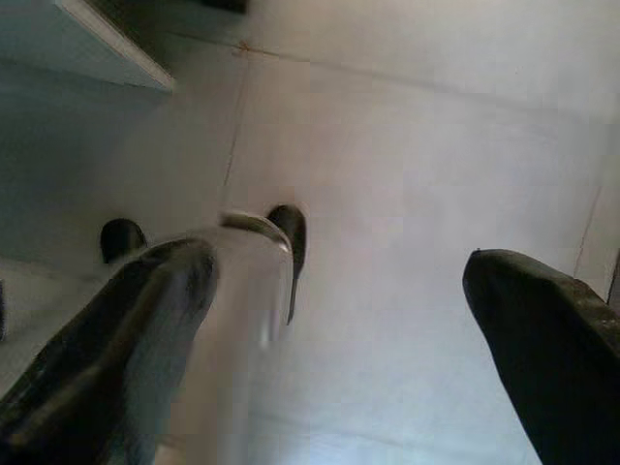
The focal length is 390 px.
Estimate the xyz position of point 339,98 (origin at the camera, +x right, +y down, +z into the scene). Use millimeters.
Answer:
(45, -200, 600)

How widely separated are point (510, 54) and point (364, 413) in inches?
24.40

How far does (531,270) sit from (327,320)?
57.8 centimetres

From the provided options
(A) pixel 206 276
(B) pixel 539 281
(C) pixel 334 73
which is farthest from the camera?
(C) pixel 334 73

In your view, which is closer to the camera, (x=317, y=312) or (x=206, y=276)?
(x=206, y=276)

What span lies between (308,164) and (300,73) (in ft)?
0.452

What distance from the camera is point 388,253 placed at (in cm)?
62.9

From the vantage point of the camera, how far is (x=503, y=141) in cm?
61.2

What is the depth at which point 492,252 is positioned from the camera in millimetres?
94

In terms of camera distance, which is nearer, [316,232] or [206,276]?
[206,276]

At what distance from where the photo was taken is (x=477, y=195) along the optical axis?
0.620 m

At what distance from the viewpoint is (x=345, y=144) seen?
60.9 cm

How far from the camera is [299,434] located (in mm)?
662

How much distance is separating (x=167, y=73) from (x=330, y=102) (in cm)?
25.2

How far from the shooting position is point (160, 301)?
0.228 ft

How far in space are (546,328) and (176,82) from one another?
0.624 m

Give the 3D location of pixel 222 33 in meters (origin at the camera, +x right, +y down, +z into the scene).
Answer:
(-0.132, -0.294, 0.586)

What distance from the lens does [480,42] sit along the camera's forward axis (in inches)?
23.39

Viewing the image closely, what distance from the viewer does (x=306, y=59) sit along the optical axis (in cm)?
59.2

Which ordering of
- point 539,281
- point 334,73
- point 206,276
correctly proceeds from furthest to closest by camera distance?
point 334,73 → point 206,276 → point 539,281

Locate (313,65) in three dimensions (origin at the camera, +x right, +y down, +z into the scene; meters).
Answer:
(0.005, -0.248, 0.594)

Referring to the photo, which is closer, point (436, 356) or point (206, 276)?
point (206, 276)
